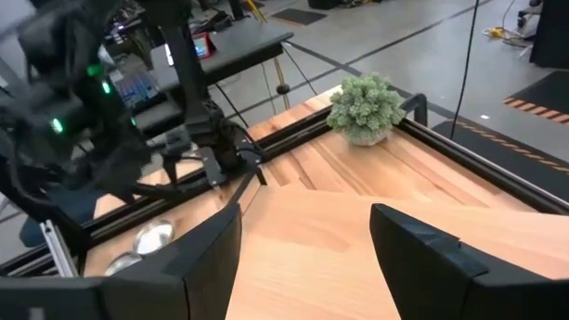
I'd like the distance from the camera to the point at column 317, row 257. (in inches) -> About 12.2 inches
Along the viewing direction, how far away is the point at column 208, row 221 in inches? -> About 3.5 inches
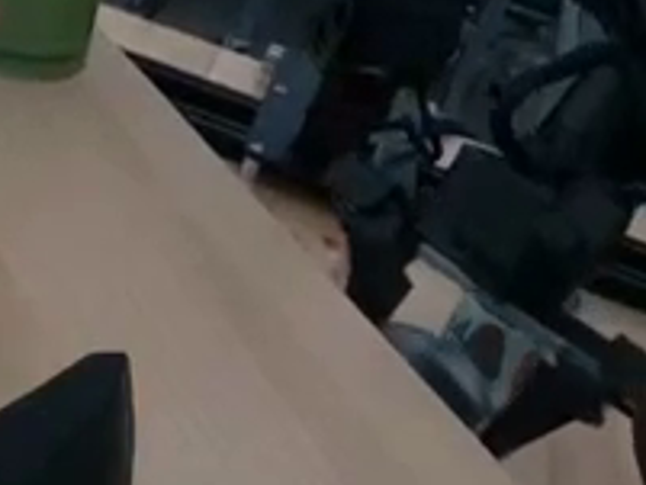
I'd like the distance from the camera to the point at column 213, row 415. (in inches) -> About 11.8 inches
Along the viewing direction, how far away is the point at column 300, row 390 in inches? -> About 12.7 inches
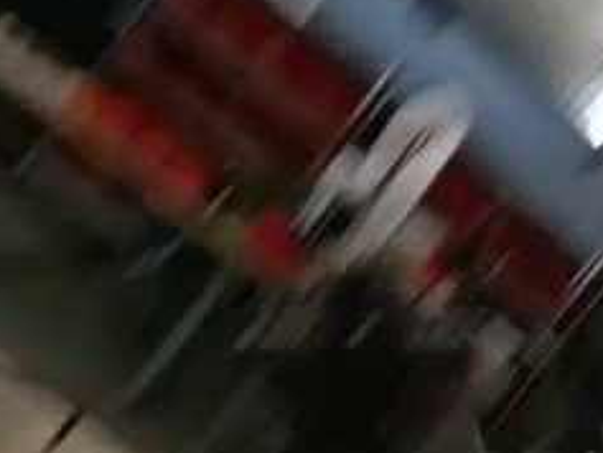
I'd like the distance from the camera to the point at column 566, row 92. (in inches) -> About 132.7 inches
Along the viewing direction, how far away is the point at column 120, row 212 in inches? -> About 149.0 inches
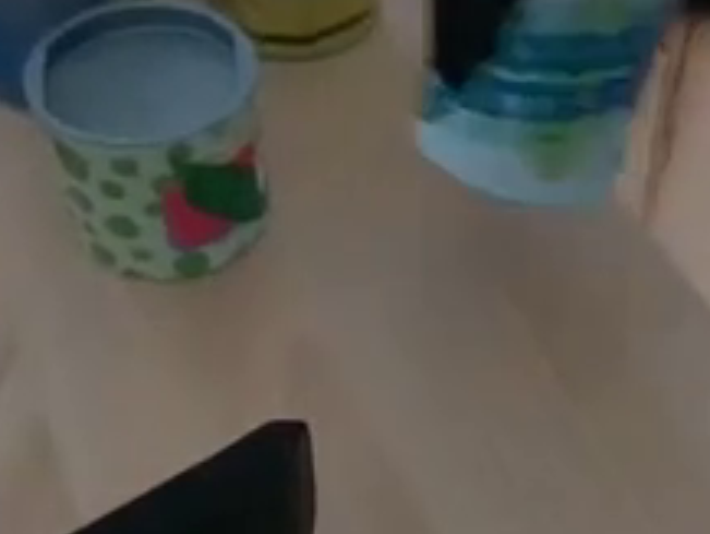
I'd like the distance from the camera to the point at column 73, row 4. (in inches) -> About 14.1 inches
Along the viewing direction, how far away is the point at column 567, row 371 in inches? -> About 12.1 inches
